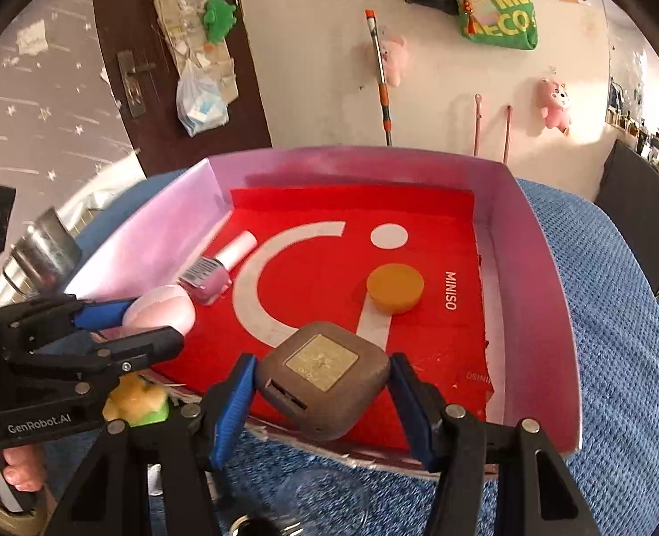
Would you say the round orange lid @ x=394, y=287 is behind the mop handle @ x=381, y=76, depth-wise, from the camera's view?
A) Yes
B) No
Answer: B) No
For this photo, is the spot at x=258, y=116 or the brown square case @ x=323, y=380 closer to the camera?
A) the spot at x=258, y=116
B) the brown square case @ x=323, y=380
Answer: B) the brown square case @ x=323, y=380
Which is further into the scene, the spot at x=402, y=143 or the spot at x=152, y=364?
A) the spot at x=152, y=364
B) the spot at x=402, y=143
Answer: B) the spot at x=402, y=143
